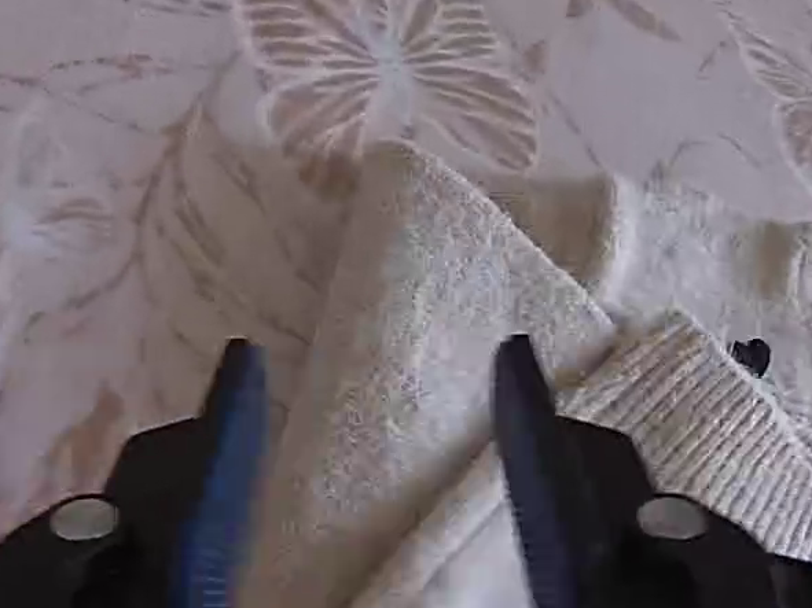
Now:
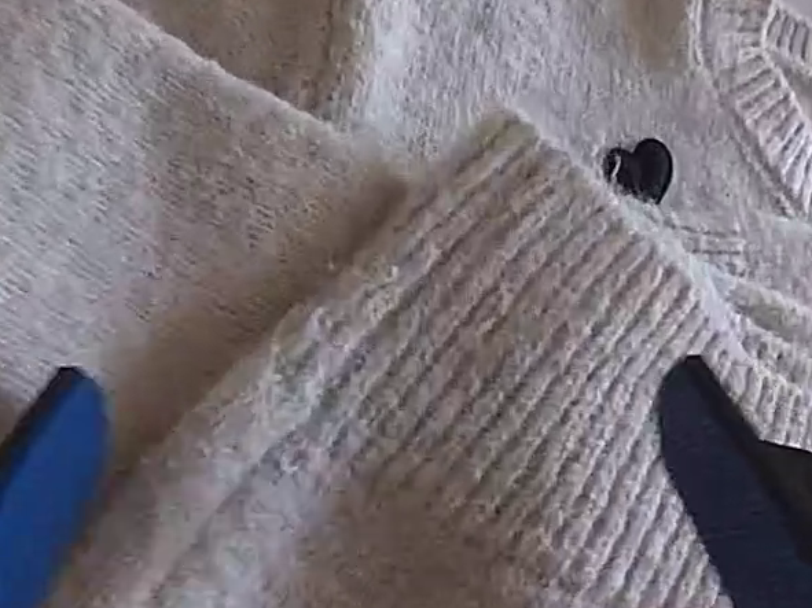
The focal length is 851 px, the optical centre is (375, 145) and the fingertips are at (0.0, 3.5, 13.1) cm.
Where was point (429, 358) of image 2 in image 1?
[640, 425]
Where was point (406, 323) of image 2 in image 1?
[621, 405]
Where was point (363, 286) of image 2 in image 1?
[611, 380]
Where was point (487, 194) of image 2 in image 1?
[666, 347]
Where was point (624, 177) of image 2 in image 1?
[739, 358]
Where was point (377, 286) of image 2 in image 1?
[618, 381]
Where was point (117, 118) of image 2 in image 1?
[491, 268]
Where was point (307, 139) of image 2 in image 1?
[584, 305]
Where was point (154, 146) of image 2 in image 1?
[509, 289]
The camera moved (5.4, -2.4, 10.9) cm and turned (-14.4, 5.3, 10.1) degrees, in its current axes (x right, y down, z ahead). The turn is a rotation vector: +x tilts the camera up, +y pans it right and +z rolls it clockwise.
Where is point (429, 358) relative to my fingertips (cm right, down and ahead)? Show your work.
Match in image 1: (640, 425)
Lens distortion: too large to triangulate
Depth ≈ 13.6 cm
Right of the camera = (x - centre x) · depth / focal length = (429 - 375) · 13.6 / 851 = 0.9 cm
Down from the camera = (y - centre y) · depth / focal length = (358 - 145) · 13.6 / 851 = 3.4 cm
Offset = (right, down, depth) - fingertips = (0.9, 3.4, 13.6) - (0.0, 3.5, 13.1) = (0.9, -0.1, 0.5) cm
Is that point where the fingertips would close? maybe
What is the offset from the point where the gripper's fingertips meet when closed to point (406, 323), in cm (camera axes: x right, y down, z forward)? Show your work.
Match in image 1: (621, 405)
Lens distortion: too large to triangulate
Depth ≈ 13.7 cm
Right of the camera = (x - centre x) · depth / focal length = (406 - 375) · 13.7 / 851 = 0.5 cm
Down from the camera = (y - centre y) · depth / focal length = (323 - 145) · 13.7 / 851 = 2.9 cm
Offset = (right, down, depth) - fingertips = (0.5, 2.9, 13.7) - (0.0, 3.5, 13.1) = (0.5, -0.6, 0.6) cm
Is that point where the fingertips would close? maybe
